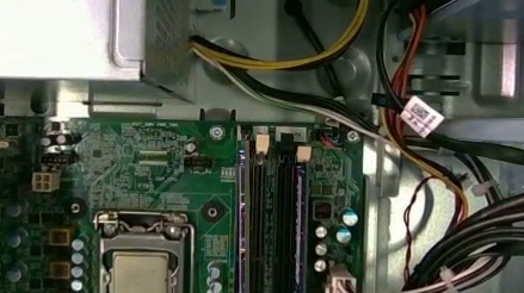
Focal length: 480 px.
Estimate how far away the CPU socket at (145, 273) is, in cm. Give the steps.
Real span ≈ 4.4 cm
Endpoints: (100, 273), (183, 273)
Span in pixels = 183 - 100 = 83 px
Depth = focal length * real span / span in pixels = 480 * 4.4 / 83 = 25.4 cm
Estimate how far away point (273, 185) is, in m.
0.25
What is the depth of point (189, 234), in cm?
25.5
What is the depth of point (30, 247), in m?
0.26
